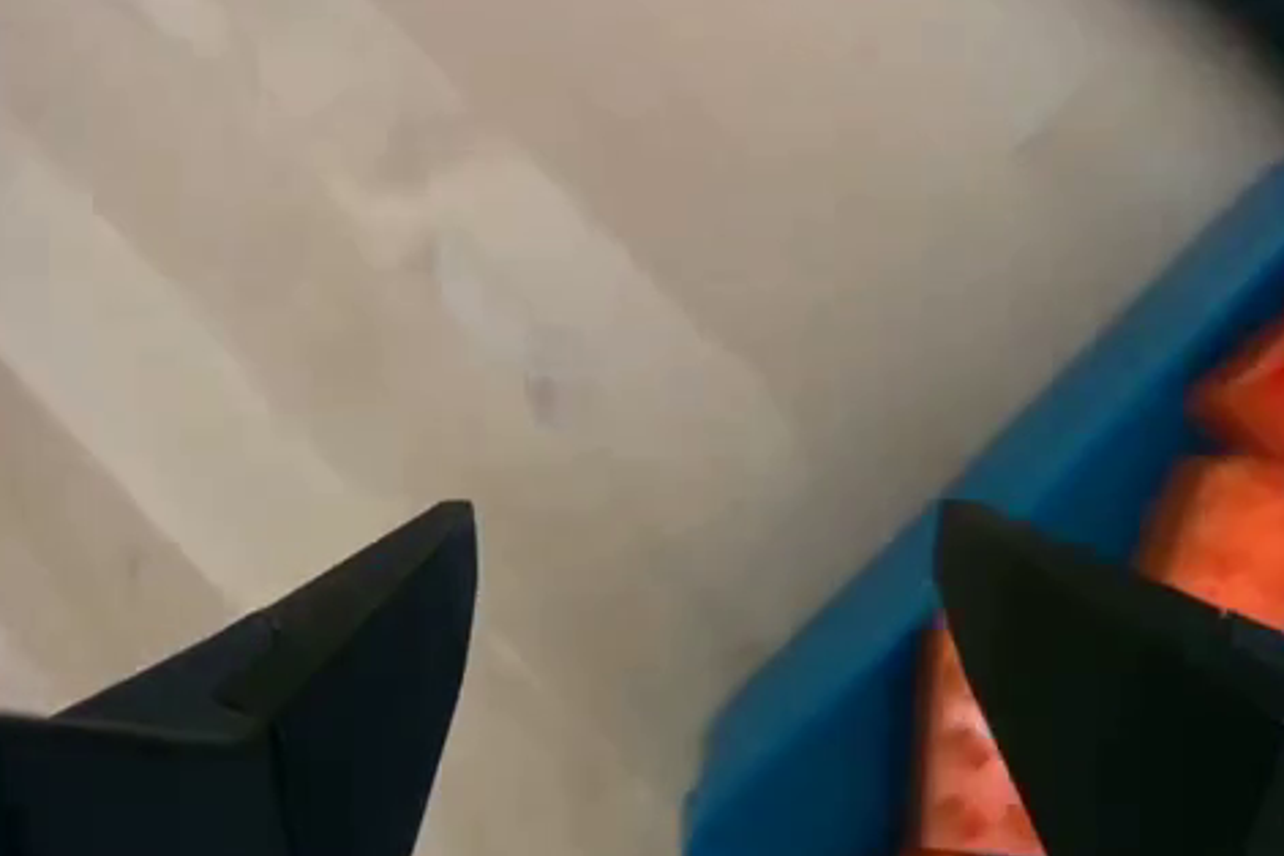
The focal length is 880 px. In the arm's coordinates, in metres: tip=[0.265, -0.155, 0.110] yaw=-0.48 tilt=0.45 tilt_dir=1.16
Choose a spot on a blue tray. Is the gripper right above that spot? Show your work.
Blue tray: pixel (1026, 478)
Spot straight below the gripper: (677, 493)
Offset right in the picture ≈ 0.067 m
Offset up in the picture ≈ 0.005 m
Picture right, in the arm's axes = (cos(yaw), sin(yaw)) = (cos(-0.48), sin(-0.48)) = (0.887, -0.462)
Picture up, in the arm's axes = (-sin(yaw), cos(yaw)) = (0.462, 0.887)
Move = offset right · picture right + offset up · picture up = 0.067 · (0.887, -0.462) + 0.005 · (0.462, 0.887) = (0.062, -0.027) m
Target = tip + move = (0.265, -0.155) + (0.062, -0.027) = (0.327, -0.182) m
Length of the move = √(0.062² + (-0.027)²) = 0.068 m
Lined up (within 0.02 m)? 0.068 ≥ 0.02, so no
